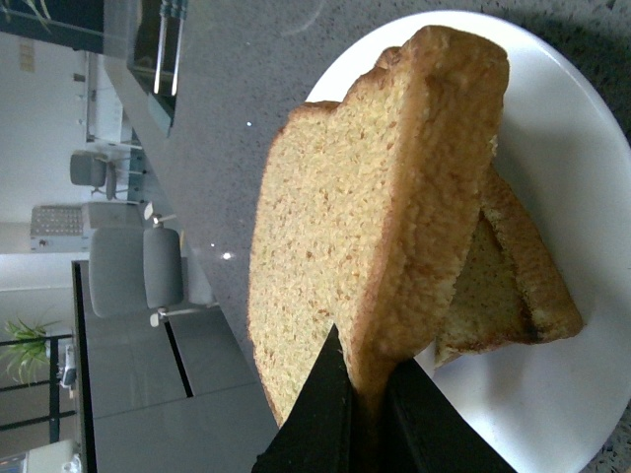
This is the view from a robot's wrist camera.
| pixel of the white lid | Not in view |
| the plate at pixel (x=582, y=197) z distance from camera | 0.121 meters |
